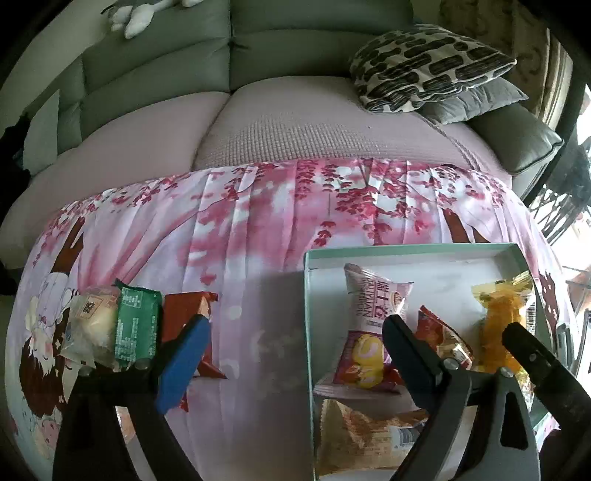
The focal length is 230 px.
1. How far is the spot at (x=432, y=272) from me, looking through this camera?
Approx. 21.2 cm
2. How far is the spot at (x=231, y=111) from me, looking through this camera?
Approx. 47.1 cm
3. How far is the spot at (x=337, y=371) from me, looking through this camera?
Approx. 14.1 cm
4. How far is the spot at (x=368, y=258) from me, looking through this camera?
Approx. 20.6 cm
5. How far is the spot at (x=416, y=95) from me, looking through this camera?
Approx. 35.2 cm
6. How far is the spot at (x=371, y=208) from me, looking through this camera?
Approx. 26.0 cm
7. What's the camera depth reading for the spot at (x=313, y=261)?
Approx. 20.7 cm
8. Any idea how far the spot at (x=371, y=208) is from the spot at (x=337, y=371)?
Approx. 19.1 cm
